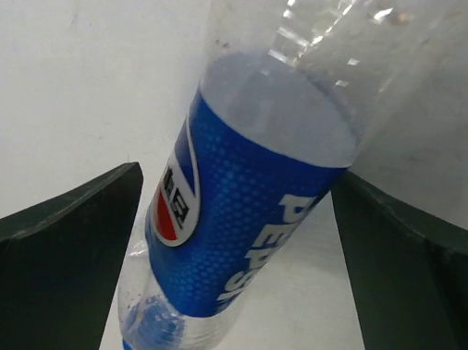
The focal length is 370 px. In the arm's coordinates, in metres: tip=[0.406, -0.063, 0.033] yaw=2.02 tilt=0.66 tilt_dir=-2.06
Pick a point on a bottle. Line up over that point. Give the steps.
Bottle: at (339, 3)
Where the gripper would land: (234, 174)
Gap right in the picture ~ 0.033 m
Gap up in the picture ~ 0.067 m
Picture right, in the arm's axes = (cos(yaw), sin(yaw)) = (cos(2.02), sin(2.02)) = (-0.434, 0.901)
Picture up, in the arm's axes = (-sin(yaw), cos(yaw)) = (-0.901, -0.434)
Move = gap right * picture right + gap up * picture up = 0.033 * (-0.434, 0.901) + 0.067 * (-0.901, -0.434) = (-0.075, 0.001) m
Goal = tip + move = (0.406, -0.063) + (-0.075, 0.001) = (0.331, -0.062) m
Distance to move = sqrt((-0.075)**2 + 0.001**2) = 0.075 m
Lined up before the move (within 0.02 m)? 0.075 >= 0.02, so no
